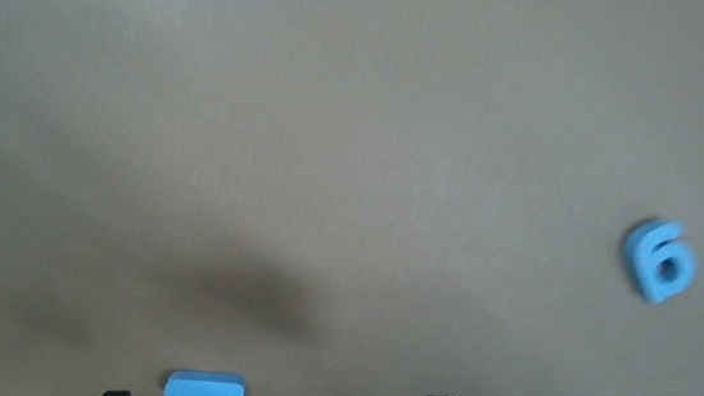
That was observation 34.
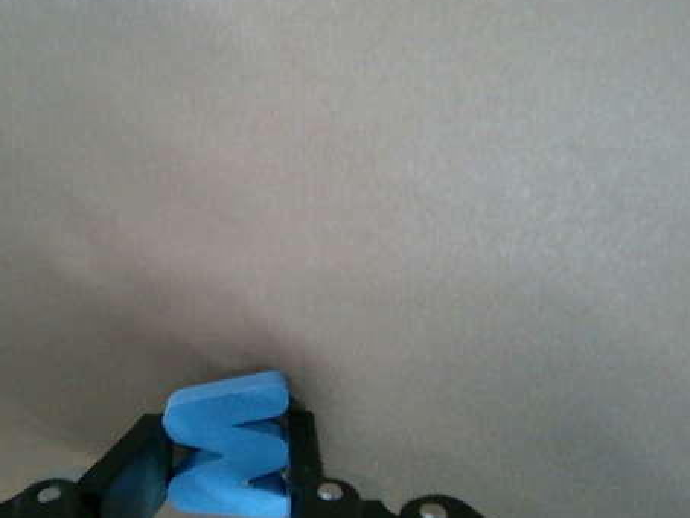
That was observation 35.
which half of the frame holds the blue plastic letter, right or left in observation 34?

right

